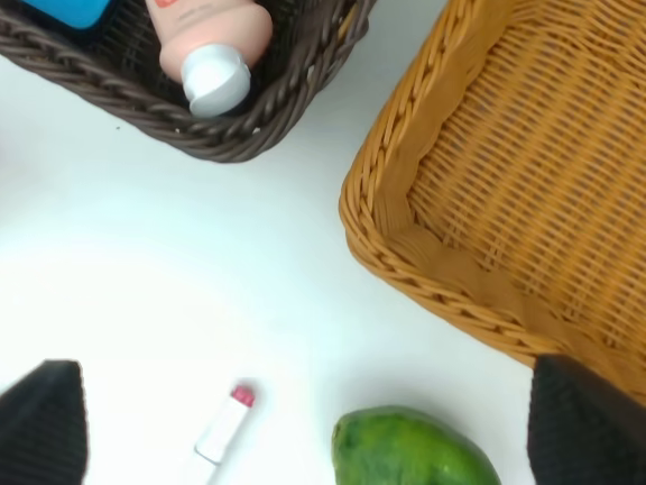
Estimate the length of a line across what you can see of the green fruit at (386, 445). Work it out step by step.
Physical size ~ 6.6 cm
Opposite edges: (332, 445), (474, 445)
Apparent size = 474 - 332 = 142 px
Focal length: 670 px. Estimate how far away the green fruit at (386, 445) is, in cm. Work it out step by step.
Depth = focal length * physical size / apparent size = 670 * 6.6 / 142 = 31.1 cm
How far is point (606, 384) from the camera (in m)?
0.101
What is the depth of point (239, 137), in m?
0.274
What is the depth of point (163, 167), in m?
0.364
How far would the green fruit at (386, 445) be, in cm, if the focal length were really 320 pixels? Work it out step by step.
Depth = focal length * physical size / apparent size = 320 * 6.6 / 142 = 14.9 cm
